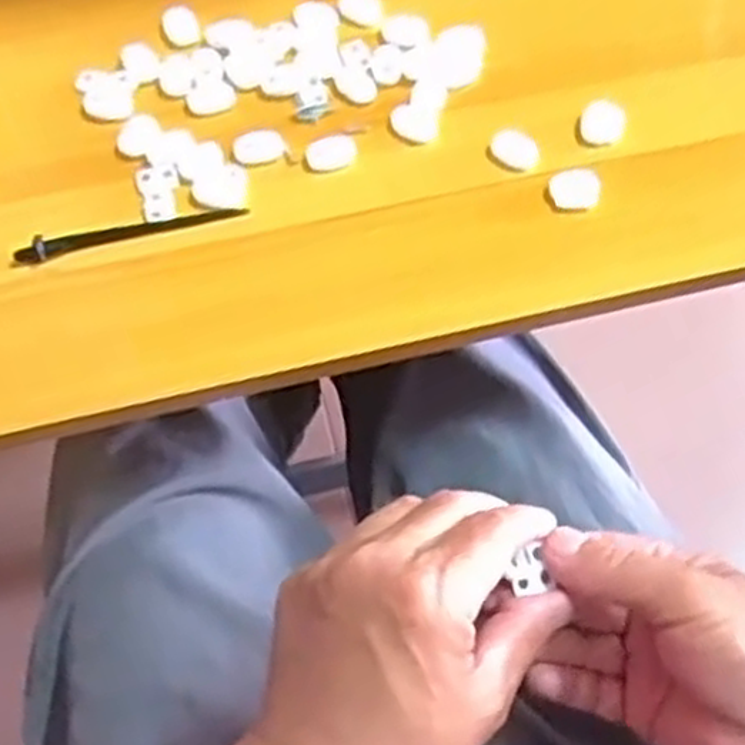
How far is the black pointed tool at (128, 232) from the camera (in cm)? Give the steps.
Edge pixels: (12, 264), (246, 209)
Actual size across the view ≈ 11.2 cm
Size in the image = sqrt((246 - 12)^2 + (264 - 209)^2) = 240 px
Focal length ≈ 1010 px
Depth = focal length * actual size / size in the image = 1010 * 11.2 / 240 = 47.1 cm
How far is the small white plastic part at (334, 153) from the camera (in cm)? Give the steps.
Edge pixels: (304, 153), (357, 153)
Actual size across the view ≈ 2.6 cm
Size in the image = 357 - 304 = 53 px
Depth = focal length * actual size / size in the image = 1010 * 2.6 / 53 = 49.5 cm
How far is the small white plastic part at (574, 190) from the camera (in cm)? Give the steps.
Edge pixels: (546, 190), (601, 190)
Actual size across the view ≈ 2.6 cm
Size in the image = 601 - 546 = 55 px
Depth = focal length * actual size / size in the image = 1010 * 2.6 / 55 = 47.7 cm
